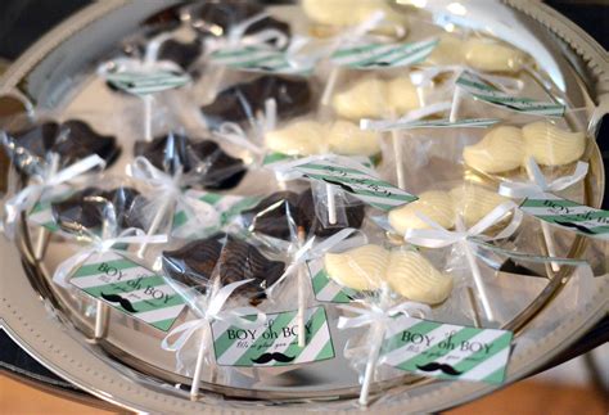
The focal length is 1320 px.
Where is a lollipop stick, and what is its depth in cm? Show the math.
Pixel: (301, 294)
Opposite edges: (301, 226), (301, 346)
Apparent size = 346 - 226 = 120 px
Physical size ≈ 7.0 cm
Depth = focal length × physical size / apparent size = 1320 × 7.0 / 120 = 77.0 cm
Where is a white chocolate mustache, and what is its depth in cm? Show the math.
Pixel: (389, 271)
Opposite edges: (324, 260), (451, 285)
Apparent size = √((451 - 324)² + (285 - 260)²) = 129 px
Physical size ≈ 7.8 cm
Depth = focal length × physical size / apparent size = 1320 × 7.8 / 129 = 79.8 cm
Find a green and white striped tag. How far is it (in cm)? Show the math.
Pixel: (447, 350)
Opposite edges: (383, 343), (508, 357)
Apparent size = √((508 - 383)² + (357 - 343)²) = 126 px
Physical size ≈ 7.1 cm
Depth = focal length × physical size / apparent size = 1320 × 7.1 / 126 = 74.4 cm
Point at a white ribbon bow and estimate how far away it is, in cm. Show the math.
Pixel: (464, 235)
Opposite edges: (406, 240), (520, 219)
Apparent size = √((520 - 406)² + (240 - 219)²) = 116 px
Physical size ≈ 7.1 cm
Depth = focal length × physical size / apparent size = 1320 × 7.1 / 116 = 80.8 cm
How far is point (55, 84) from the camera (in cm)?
100.1
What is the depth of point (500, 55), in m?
0.948
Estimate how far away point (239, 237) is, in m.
0.842
